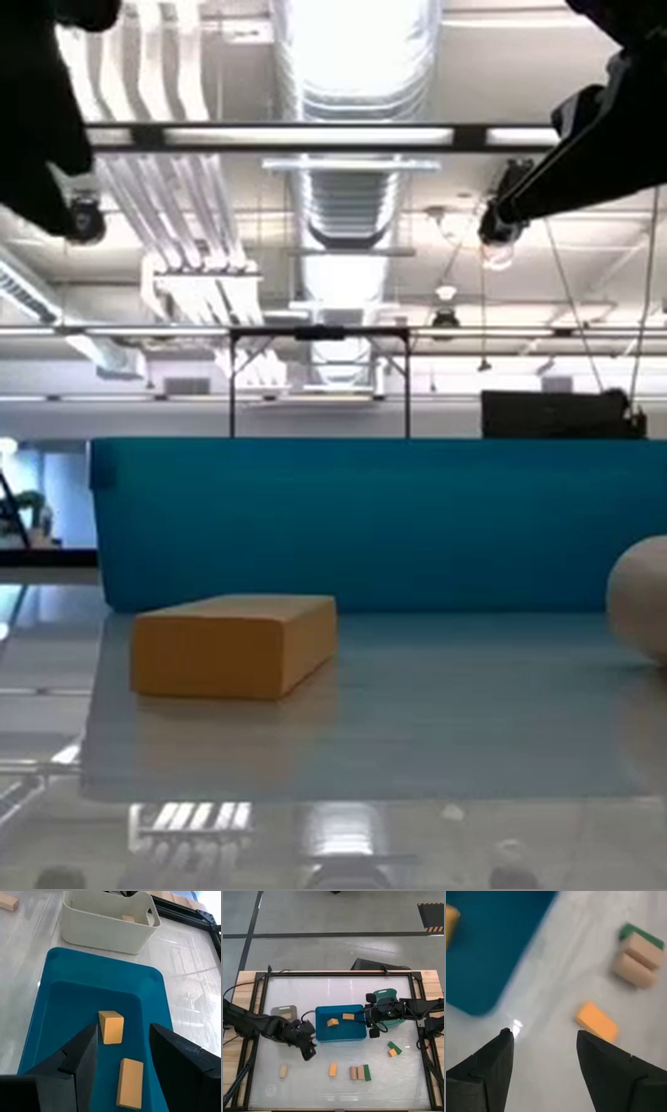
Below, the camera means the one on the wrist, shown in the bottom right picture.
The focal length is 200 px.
What's the range from the camera to the orange block at x=598, y=1023 (m)?
0.274 meters.

How deep is the dark green block at x=640, y=935 relative to the fingertips, in the gripper's pointing direction (m)?
0.242 meters.

Does the end effector have to travel left to line up with the orange block at x=598, y=1023? (Y/N)
N.

how much do i slide the jaws over and up or down so they're lined up on the dark green block at x=640, y=935
I need it in m.
0.172 meters to the right and 0.050 meters up.

